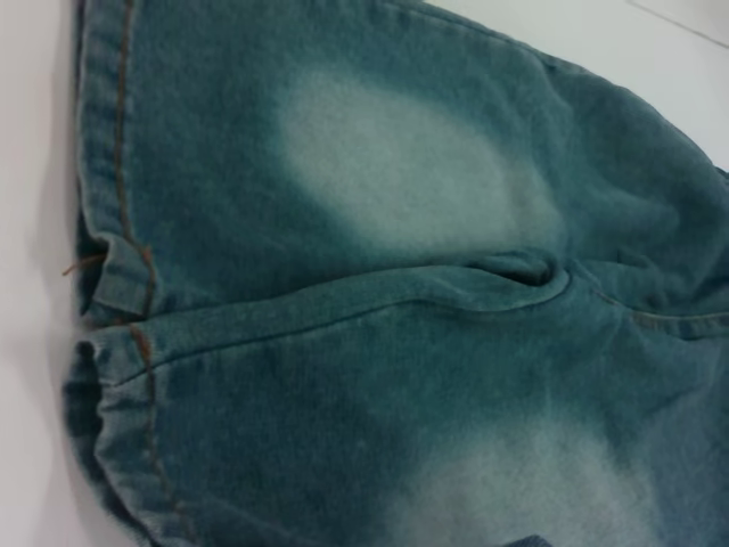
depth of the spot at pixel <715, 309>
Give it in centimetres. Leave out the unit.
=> 43.0
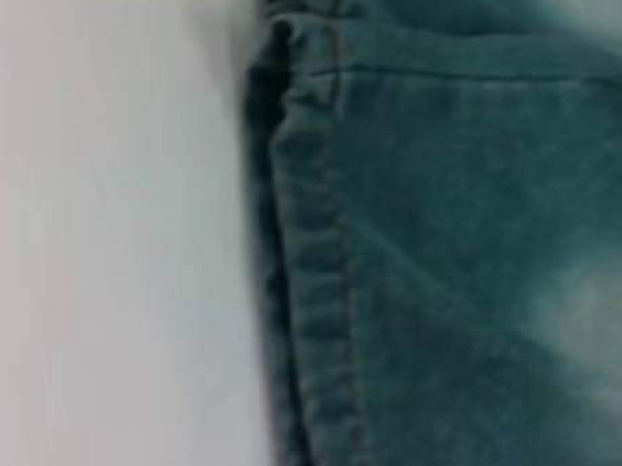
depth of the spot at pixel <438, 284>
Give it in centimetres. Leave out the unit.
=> 23.7
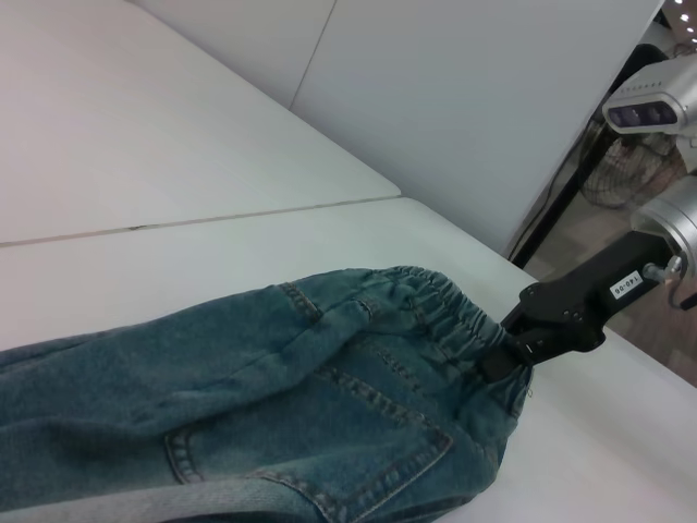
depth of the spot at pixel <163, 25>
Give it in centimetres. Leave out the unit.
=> 107.1
